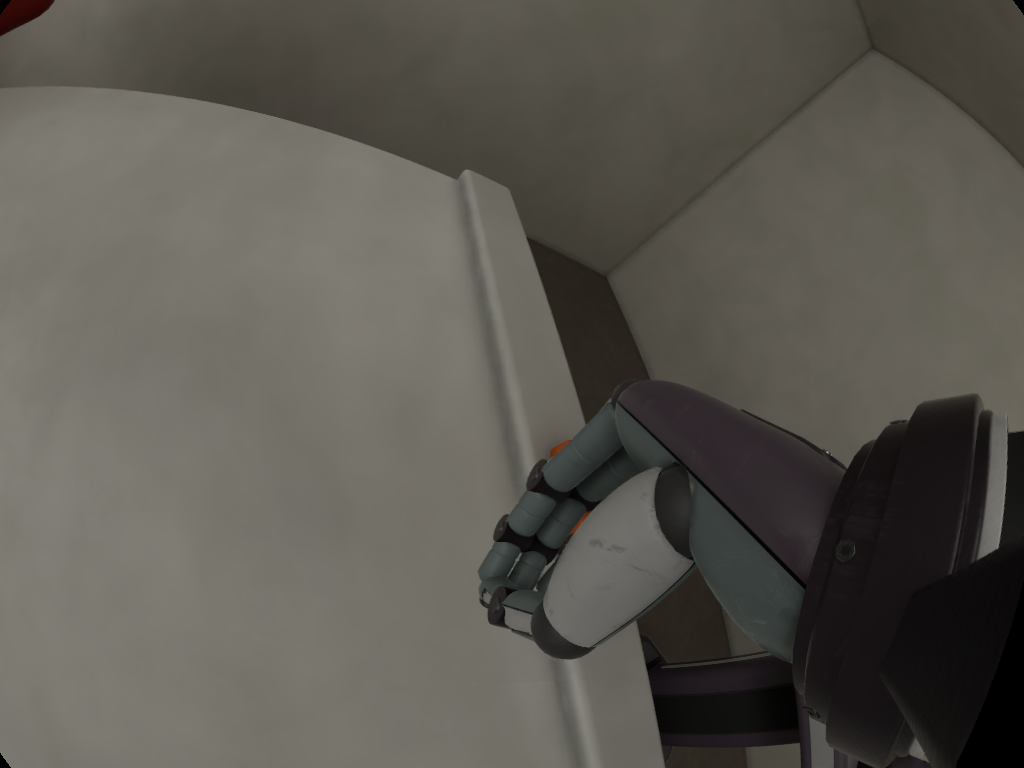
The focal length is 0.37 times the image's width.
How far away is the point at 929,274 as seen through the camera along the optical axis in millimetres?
923

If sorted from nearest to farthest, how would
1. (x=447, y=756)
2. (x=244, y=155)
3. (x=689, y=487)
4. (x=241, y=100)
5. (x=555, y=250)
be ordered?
(x=689, y=487) < (x=447, y=756) < (x=244, y=155) < (x=241, y=100) < (x=555, y=250)

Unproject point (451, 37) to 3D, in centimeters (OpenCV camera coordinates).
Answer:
(-25.0, -143.0, 109.6)

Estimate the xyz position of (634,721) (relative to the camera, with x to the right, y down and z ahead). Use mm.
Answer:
(101, 278, 215)

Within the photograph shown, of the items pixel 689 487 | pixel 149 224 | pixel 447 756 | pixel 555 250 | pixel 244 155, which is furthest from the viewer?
pixel 555 250

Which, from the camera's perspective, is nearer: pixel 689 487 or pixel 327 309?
pixel 689 487

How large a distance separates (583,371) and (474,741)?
1705 mm

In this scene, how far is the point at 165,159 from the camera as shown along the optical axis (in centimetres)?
22.0

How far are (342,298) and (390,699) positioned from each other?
29.5 centimetres

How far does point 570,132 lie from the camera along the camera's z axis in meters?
1.611

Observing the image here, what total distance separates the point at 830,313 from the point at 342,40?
8.212 feet

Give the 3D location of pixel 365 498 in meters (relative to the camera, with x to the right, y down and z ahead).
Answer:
(-0.094, 0.073, 0.225)

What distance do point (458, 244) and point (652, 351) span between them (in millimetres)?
2046

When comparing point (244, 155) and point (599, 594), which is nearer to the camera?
point (599, 594)

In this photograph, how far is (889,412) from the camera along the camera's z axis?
3.568 feet

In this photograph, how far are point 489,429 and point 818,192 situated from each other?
7.445 ft

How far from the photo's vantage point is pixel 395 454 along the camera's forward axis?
254 millimetres

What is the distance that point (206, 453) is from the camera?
172 mm

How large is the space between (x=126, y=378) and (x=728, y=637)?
2348 millimetres

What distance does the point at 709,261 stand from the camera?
1.975 meters

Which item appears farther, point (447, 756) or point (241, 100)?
point (241, 100)

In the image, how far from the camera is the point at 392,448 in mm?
255

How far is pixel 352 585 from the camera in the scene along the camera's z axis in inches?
7.49
